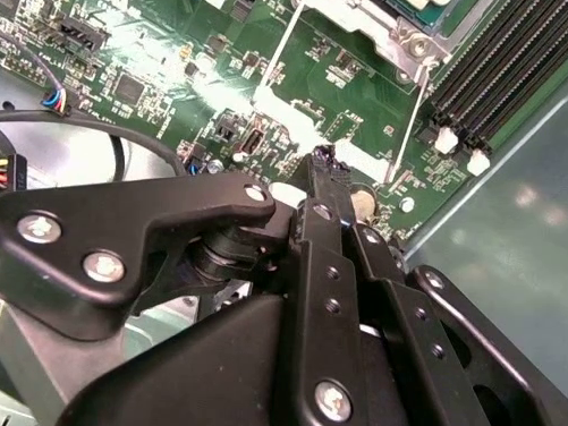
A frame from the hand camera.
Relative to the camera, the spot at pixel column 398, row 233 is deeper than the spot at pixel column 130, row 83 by 45 millimeters.
